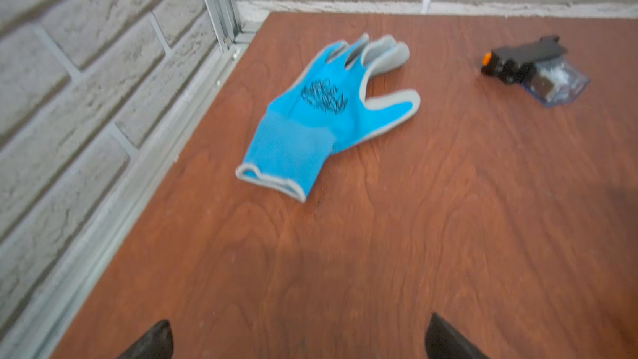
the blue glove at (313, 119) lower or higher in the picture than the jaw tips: higher
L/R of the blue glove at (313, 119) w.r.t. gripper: right
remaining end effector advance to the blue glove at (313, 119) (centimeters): 17.2
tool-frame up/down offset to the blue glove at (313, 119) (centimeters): 2.8 up
